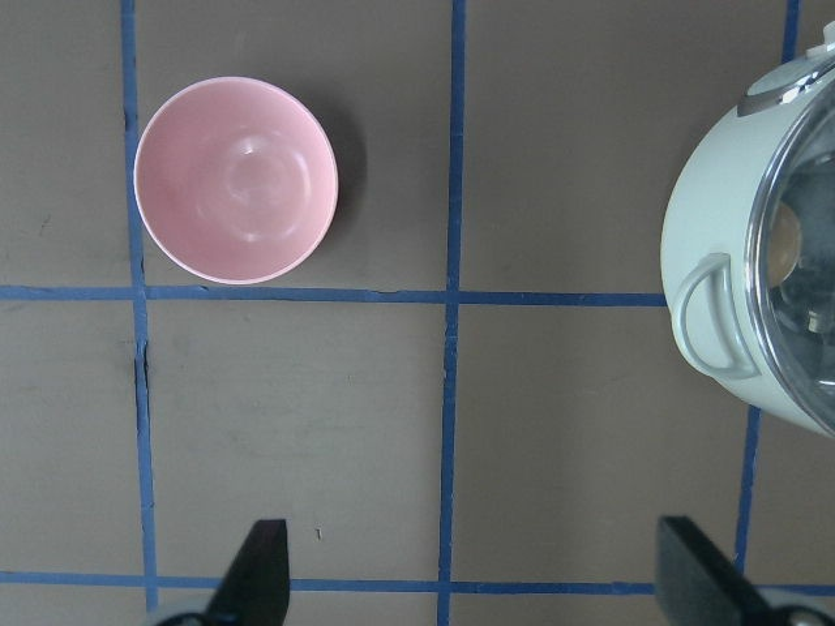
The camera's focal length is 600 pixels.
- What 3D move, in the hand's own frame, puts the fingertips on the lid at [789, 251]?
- Move the gripper 234 mm to the right, 74 mm up and 249 mm forward.
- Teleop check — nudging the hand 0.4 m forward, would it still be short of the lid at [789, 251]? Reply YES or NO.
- NO
